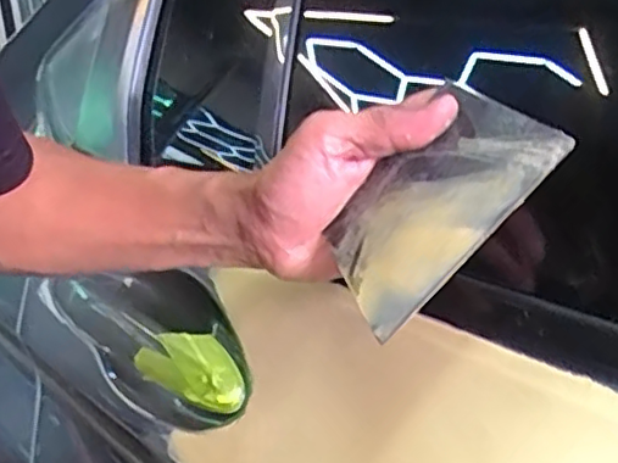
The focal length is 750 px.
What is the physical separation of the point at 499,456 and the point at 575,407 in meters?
0.043

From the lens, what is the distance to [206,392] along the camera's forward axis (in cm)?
45.6

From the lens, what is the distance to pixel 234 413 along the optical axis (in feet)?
1.492

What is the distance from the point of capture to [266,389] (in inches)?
17.51

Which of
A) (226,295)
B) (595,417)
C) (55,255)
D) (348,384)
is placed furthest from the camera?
(226,295)

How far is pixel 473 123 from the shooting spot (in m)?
0.361

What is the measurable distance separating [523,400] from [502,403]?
0.034ft

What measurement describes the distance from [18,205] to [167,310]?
0.150 meters

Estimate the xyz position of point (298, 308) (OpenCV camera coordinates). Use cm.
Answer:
(-0.6, 4.6, 44.7)

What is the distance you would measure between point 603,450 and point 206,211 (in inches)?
9.14

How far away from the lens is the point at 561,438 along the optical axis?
0.323 metres

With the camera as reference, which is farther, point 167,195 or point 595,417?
point 167,195

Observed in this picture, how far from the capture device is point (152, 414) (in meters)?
0.518

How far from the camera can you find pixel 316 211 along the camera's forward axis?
38.7 cm

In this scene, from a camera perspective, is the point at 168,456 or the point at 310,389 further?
the point at 168,456

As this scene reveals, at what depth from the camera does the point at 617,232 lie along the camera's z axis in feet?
3.888

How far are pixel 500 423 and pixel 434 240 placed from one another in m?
0.089

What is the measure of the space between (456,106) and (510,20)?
1.480m

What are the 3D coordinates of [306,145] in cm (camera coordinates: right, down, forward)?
(-0.1, -4.2, 37.2)

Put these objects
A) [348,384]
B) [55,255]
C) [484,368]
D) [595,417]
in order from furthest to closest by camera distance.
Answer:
[55,255]
[348,384]
[484,368]
[595,417]

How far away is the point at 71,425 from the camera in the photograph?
2.080 ft

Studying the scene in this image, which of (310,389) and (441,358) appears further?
(310,389)

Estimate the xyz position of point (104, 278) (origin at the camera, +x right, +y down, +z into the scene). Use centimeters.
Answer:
(-16.0, 3.7, 59.6)
